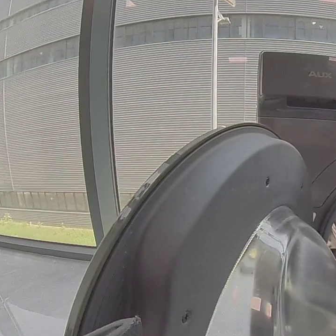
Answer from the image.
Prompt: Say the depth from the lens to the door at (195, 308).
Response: The door at (195, 308) sits about 13.2 centimeters away.

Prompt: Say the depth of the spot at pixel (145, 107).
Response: The spot at pixel (145, 107) sits about 120.8 centimeters away.

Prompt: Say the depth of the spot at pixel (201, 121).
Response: The spot at pixel (201, 121) sits about 112.2 centimeters away.

